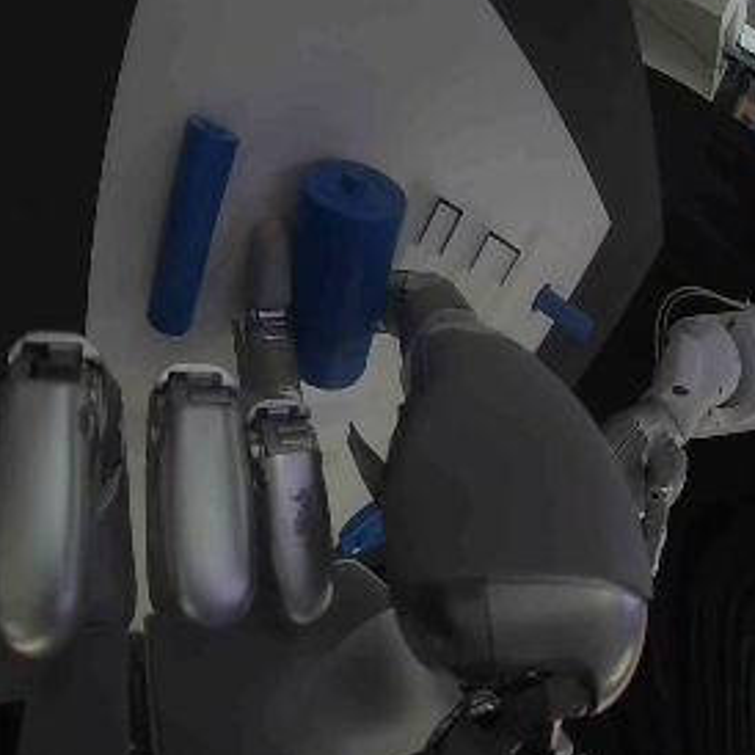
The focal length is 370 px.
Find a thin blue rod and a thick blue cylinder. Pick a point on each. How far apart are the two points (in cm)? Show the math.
Thin blue rod: at (191, 219), depth ≈ 8.8 cm
Thick blue cylinder: at (343, 263), depth ≈ 10.4 cm
Gap in the image plane ≈ 3.9 cm
Depth gap = 10.4 - 8.8 = 1.6 cm
Distance = √(gap in the image plane² + depth gap²) = √(3.9² + 1.6²) = 4.2 cm
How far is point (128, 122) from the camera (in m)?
0.08
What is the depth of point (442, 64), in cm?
11.9
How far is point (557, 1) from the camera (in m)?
0.13
